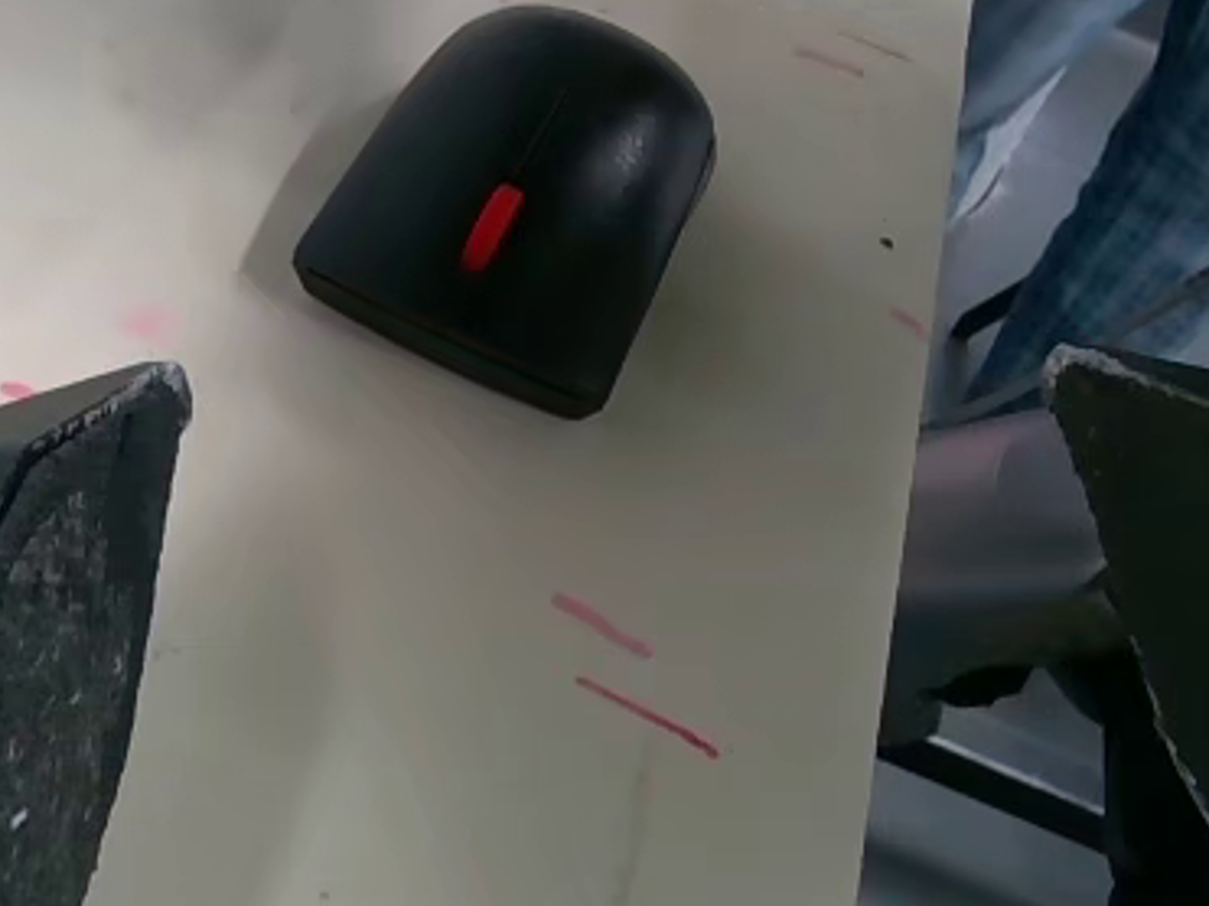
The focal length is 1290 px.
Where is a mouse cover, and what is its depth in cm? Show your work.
Pixel: (565, 125)
Endpoints: (380, 122), (665, 265)
Size in the image = √((665 - 380)² + (265 - 122)²) = 319 px
Real size ≈ 6.1 cm
Depth = focal length · real size / size in the image = 1290 · 6.1 / 319 = 24.7 cm
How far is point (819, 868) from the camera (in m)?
0.172
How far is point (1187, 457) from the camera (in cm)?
8.5
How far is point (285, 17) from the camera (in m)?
0.281
